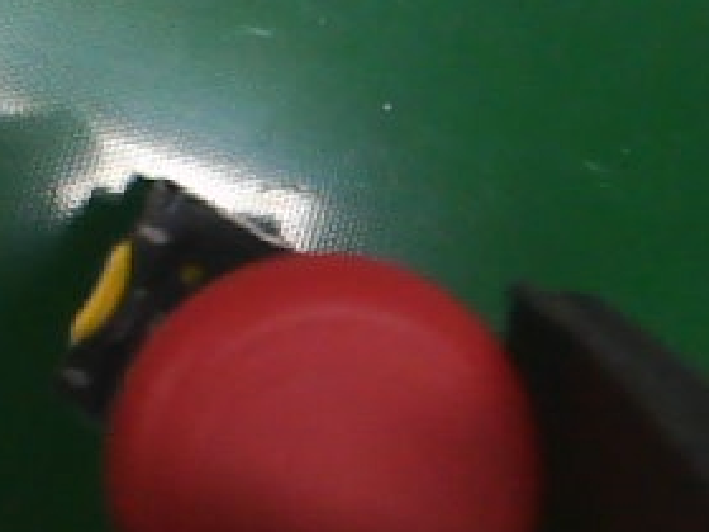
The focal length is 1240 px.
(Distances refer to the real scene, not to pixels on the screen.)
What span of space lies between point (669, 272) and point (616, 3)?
4.3cm

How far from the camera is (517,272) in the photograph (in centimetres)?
19.5

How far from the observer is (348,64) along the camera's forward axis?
0.607ft

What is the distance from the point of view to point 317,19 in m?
0.183

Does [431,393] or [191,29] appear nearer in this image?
[431,393]

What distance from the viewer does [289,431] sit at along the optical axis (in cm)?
10.5

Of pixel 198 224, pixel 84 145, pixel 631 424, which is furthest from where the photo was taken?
pixel 84 145

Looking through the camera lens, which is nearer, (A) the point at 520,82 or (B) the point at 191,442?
(B) the point at 191,442

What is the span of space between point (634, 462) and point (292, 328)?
0.029 metres

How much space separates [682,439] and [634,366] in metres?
0.012

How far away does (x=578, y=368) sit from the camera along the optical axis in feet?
0.365

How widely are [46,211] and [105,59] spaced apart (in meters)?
0.023

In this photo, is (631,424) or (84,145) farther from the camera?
(84,145)

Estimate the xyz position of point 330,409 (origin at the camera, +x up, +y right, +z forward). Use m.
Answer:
(-0.012, -0.002, 0.106)

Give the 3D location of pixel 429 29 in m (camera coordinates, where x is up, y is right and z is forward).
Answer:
(0.036, 0.012, 0.188)

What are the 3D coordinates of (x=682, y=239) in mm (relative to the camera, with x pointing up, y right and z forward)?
(5, 51, 202)

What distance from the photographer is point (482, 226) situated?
0.193 meters

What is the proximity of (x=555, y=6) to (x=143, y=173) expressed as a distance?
0.227 feet

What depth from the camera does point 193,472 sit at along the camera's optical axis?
0.343 ft

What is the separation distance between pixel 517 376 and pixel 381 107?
7.7 cm

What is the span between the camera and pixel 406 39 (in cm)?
18.7

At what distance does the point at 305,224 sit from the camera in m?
0.186

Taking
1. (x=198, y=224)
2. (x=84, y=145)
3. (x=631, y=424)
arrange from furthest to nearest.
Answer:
(x=84, y=145), (x=198, y=224), (x=631, y=424)
